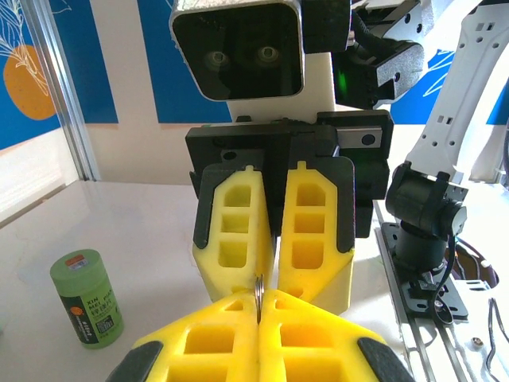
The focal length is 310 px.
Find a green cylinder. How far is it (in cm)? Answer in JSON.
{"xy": [78, 274], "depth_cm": 31.7}
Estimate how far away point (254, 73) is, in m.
0.117
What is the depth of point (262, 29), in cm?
10.1
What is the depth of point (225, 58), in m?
0.112
